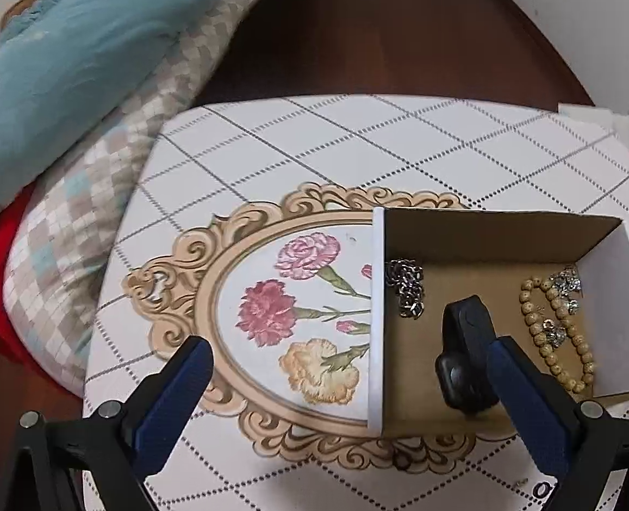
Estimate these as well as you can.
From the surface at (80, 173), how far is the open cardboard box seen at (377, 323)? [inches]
Approximately 13.9 in.
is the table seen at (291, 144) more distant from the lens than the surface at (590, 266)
Yes.
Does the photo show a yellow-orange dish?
No.
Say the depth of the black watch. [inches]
Approximately 6.5 in.
